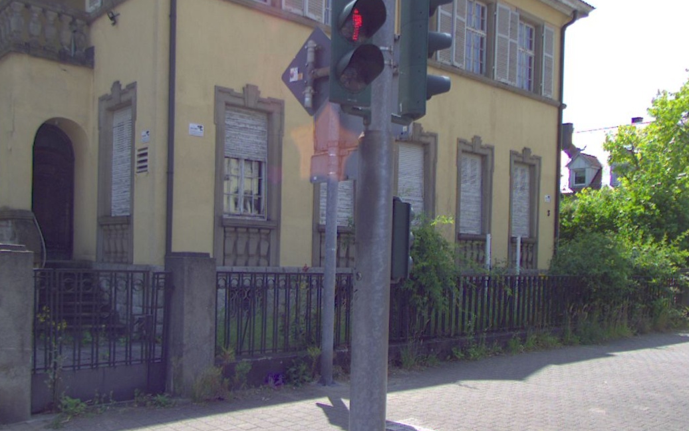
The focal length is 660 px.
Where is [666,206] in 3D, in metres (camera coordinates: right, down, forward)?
(9.38, -0.20, 20.67)

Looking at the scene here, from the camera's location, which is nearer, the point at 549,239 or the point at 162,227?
the point at 162,227

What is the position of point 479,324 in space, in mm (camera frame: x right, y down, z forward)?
(2255, 1775, 11333)

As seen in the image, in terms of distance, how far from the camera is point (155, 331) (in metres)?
6.56

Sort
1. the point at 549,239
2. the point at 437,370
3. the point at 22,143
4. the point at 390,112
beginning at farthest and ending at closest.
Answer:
the point at 549,239 > the point at 22,143 > the point at 437,370 > the point at 390,112

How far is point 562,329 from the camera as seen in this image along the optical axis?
490 inches

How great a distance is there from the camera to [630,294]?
636 inches

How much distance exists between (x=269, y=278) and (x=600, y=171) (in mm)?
47612

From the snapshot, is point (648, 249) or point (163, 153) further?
point (648, 249)

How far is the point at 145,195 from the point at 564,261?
8.34 m

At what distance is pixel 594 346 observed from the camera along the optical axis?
40.1 feet

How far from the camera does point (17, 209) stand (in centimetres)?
1173

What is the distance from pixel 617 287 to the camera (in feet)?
48.2

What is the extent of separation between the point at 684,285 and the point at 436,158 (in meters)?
7.42

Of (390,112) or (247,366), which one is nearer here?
(390,112)

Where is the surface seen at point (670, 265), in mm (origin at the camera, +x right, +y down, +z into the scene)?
(7798, 1206, 16877)

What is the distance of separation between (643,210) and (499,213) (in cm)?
498

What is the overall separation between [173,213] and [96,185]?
2.47m

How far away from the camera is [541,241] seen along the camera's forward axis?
64.1 feet

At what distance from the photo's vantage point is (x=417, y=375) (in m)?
8.47

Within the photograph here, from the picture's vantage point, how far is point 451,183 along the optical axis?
16.6m

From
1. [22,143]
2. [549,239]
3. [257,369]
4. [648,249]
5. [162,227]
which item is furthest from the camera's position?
[549,239]

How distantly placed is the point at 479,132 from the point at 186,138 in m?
8.74
